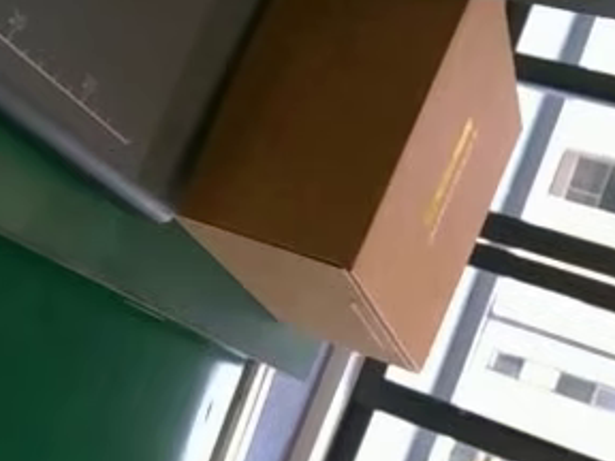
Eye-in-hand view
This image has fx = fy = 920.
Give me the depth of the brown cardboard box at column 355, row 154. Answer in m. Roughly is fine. roughly 0.46 metres
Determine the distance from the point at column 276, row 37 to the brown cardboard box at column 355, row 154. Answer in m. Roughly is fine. roughly 0.08 metres
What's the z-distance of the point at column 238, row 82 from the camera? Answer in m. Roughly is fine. roughly 0.48 metres
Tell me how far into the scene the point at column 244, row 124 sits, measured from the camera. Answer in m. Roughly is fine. roughly 0.48 metres
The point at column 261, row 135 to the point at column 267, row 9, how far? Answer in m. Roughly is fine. roughly 0.07 metres
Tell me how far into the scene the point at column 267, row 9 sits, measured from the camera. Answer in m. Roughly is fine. roughly 0.49 metres
